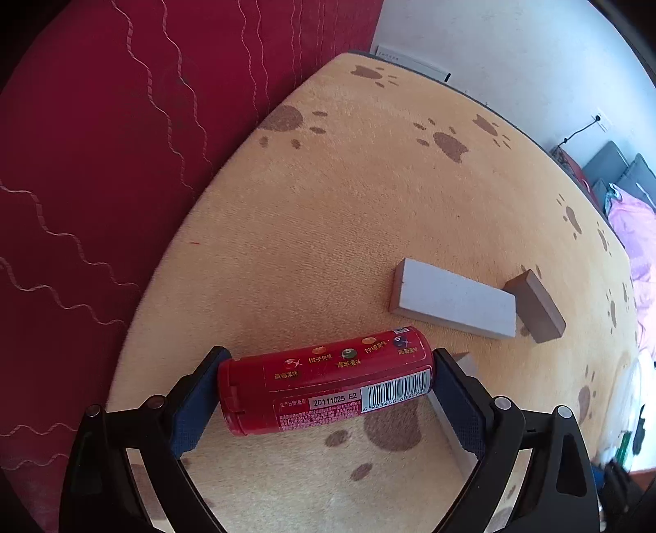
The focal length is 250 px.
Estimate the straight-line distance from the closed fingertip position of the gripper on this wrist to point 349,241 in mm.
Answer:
61

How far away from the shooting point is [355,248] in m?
0.15

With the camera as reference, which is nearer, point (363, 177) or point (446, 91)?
point (363, 177)

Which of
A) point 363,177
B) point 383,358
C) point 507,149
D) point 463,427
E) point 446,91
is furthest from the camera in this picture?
point 446,91

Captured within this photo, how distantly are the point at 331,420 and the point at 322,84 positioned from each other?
28.8cm

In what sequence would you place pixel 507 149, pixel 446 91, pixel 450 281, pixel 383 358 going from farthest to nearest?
pixel 446 91, pixel 507 149, pixel 450 281, pixel 383 358

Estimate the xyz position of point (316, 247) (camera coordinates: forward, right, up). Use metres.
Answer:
(0.144, -0.007, 0.018)

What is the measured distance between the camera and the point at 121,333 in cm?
11.0

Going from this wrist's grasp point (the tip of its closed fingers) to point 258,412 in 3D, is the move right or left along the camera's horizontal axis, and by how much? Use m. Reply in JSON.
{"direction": "left", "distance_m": 0.026}

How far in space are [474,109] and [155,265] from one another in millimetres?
399

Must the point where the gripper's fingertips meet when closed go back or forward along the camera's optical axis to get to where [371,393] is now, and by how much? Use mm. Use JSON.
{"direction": "back", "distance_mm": 39}

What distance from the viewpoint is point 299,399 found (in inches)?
3.41

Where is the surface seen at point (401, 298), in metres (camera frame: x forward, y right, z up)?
(0.126, 0.038, -0.010)

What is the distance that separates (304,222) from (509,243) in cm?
16.8

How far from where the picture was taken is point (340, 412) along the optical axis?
9.0cm

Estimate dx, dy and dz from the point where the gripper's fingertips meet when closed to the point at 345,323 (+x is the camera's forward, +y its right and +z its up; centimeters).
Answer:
(0.2, 0.9, 1.1)

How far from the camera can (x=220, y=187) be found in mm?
149

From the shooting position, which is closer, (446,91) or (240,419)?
(240,419)

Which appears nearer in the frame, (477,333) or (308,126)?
(477,333)

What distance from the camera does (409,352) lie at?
0.10 metres

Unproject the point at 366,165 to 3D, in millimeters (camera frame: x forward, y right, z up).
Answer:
(172, 28, 84)

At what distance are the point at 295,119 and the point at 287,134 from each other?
2.3cm

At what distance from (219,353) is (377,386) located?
68 millimetres

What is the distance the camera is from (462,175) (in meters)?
0.19

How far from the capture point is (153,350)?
11.1 cm

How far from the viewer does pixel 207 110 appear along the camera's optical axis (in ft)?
0.39

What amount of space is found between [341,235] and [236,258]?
0.06m
